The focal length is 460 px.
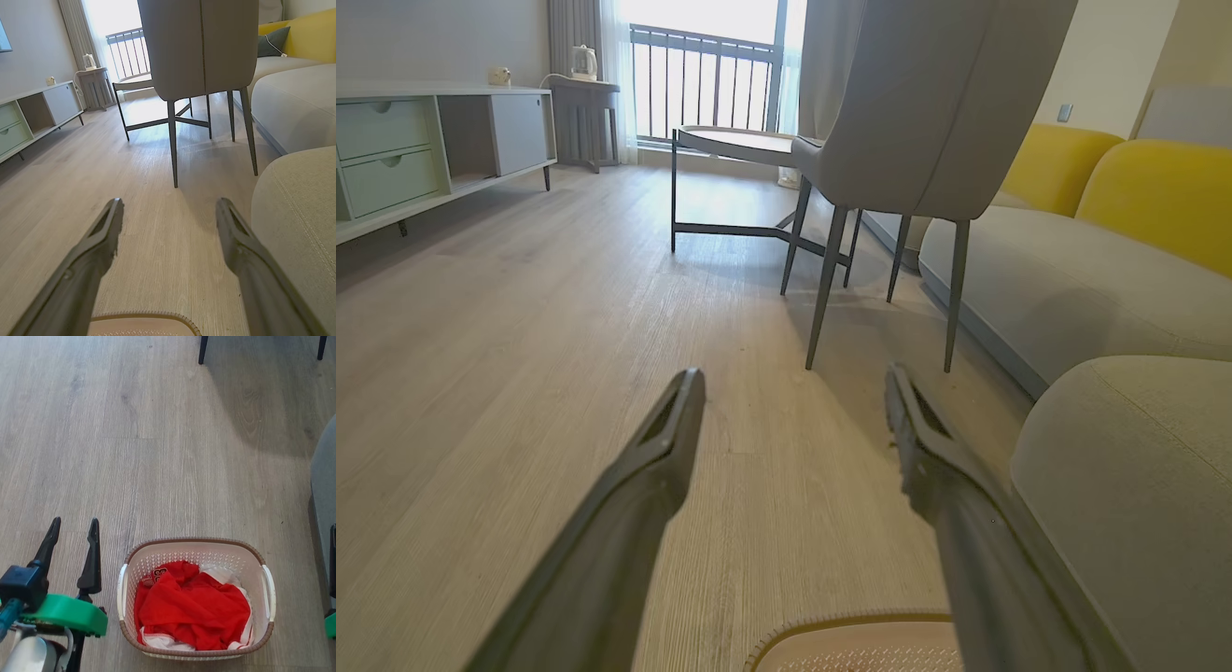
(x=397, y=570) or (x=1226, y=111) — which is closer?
(x=397, y=570)

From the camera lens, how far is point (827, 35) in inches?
123.48

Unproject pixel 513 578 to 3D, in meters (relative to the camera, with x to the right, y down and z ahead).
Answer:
(-0.358, 0.320, 0.617)

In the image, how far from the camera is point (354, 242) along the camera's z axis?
5.262 feet

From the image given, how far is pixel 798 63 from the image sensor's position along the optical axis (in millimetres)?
3418

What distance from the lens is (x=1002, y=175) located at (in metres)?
0.996

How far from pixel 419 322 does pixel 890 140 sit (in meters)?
1.247

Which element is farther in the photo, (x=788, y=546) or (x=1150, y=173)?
(x=1150, y=173)

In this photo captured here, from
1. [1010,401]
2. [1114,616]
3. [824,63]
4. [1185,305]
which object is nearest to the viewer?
[1114,616]

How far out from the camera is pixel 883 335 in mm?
1383

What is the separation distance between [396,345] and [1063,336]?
5.043 feet

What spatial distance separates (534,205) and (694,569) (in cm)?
217.0

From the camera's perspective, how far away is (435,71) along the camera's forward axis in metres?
1.982

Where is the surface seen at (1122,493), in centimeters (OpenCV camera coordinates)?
(39.2, 18.3, 50.5)

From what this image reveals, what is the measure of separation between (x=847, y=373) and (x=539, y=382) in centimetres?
71.2

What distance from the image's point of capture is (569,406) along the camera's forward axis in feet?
3.147

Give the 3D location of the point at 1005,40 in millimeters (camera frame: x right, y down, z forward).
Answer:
(405, -546, 787)

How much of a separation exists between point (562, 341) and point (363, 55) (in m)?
1.449

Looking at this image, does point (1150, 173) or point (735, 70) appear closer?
point (1150, 173)

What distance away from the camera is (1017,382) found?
1196 mm

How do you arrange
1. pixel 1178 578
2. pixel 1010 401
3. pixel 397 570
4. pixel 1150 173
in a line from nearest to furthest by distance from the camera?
1. pixel 1178 578
2. pixel 397 570
3. pixel 1010 401
4. pixel 1150 173

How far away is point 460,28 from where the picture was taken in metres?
2.120

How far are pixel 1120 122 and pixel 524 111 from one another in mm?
2753
